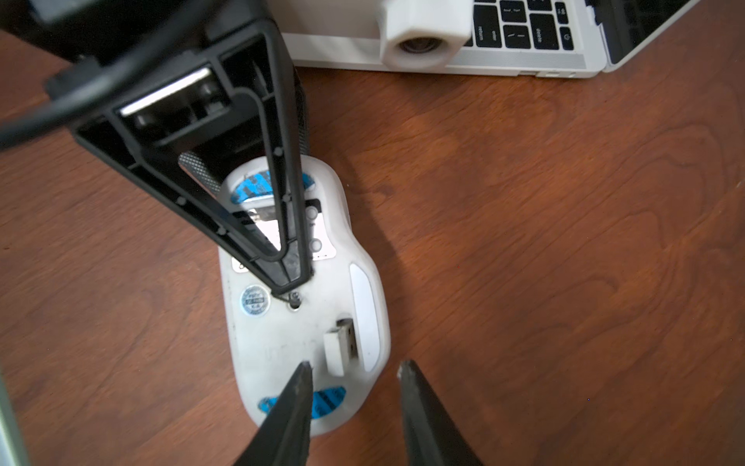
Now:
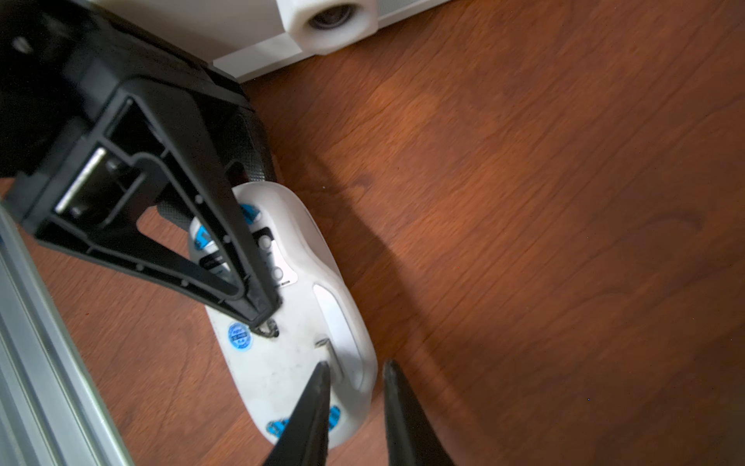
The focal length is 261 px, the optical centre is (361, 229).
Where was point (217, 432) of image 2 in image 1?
[167, 416]
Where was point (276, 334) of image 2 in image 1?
[296, 306]
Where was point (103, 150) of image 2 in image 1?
[207, 71]
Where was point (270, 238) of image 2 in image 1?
[318, 210]
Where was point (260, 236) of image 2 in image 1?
[308, 206]
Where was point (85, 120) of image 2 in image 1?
[201, 37]
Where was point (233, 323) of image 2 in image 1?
[252, 286]
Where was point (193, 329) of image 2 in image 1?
[164, 294]
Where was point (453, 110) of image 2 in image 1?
[468, 157]
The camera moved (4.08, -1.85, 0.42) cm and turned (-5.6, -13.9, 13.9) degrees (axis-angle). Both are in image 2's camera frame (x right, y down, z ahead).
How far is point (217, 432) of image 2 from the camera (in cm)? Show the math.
Same point in image 1: (167, 416)
Lens distortion: small, but non-square pixels can throw off triangulation
Depth by eye: about 14.2 cm
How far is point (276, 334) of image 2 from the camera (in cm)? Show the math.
Same point in image 1: (296, 306)
Lens distortion: small
Corrected for the turn = (296, 306) rotated by (5.6, 13.9, -13.9) degrees = (377, 283)
Disparity in x = 377 - 276 = 101 px
Pixels from centre = 377 - 361 = 16 px
Depth = (focal length * move right - pixels from centre * move ahead) / disparity = (261 * 4.08 - 16 * 0.42) / 101 = (1064.88 - 6.72) / 101 = 1058.16 / 101 = 10.5 cm
